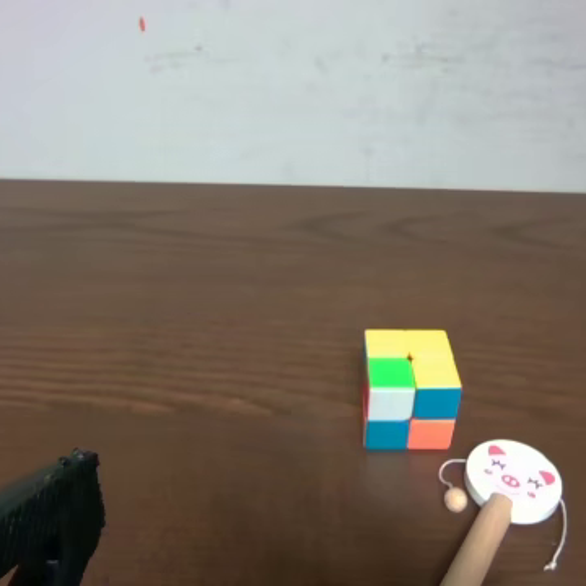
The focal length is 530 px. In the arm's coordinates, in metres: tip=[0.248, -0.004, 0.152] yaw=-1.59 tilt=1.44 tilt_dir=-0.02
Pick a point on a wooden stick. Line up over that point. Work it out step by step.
Wooden stick: at (476, 554)
Spot straight below the gripper: below the image
Gap right in the image ≈ 0.065 m
Gap up in the image ≈ 0.076 m
Image right, in the arm's axes = (cos(yaw), sin(yaw)) = (cos(-1.59), sin(-1.59)) = (-0.019, -1.000)
Image up, in the arm's axes = (-sin(yaw), cos(yaw)) = (1.000, -0.019)
Move = gap right × image right + gap up × image up = 0.065 × (-0.019, -1.000) + 0.076 × (1.000, -0.019) = (0.075, -0.066) m
Goal = tip + move = (0.248, -0.004) + (0.075, -0.066) = (0.323, -0.070) m
Distance to move = √(0.075² + (-0.066)²) = 0.100 m
Lined up before the move (within 0.02 m)? 0.100 ≥ 0.02, so no
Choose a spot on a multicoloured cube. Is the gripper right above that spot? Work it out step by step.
Multicoloured cube: at (414, 389)
Spot straight below the gripper: below the image
Gap right in the image ≈ 0.038 m
Gap up in the image ≈ 0.144 m
Image right, in the arm's axes = (cos(yaw), sin(yaw)) = (cos(-1.59), sin(-1.59)) = (-0.019, -1.000)
Image up, in the arm's axes = (-sin(yaw), cos(yaw)) = (1.000, -0.019)
Move = gap right × image right + gap up × image up = 0.038 × (-0.019, -1.000) + 0.144 × (1.000, -0.019) = (0.143, -0.041) m
Goal = tip + move = (0.248, -0.004) + (0.143, -0.041) = (0.391, -0.045) m
Distance to move = √(0.143² + (-0.041)²) = 0.149 m
Lined up (within 0.02 m)? 0.149 ≥ 0.02, so no
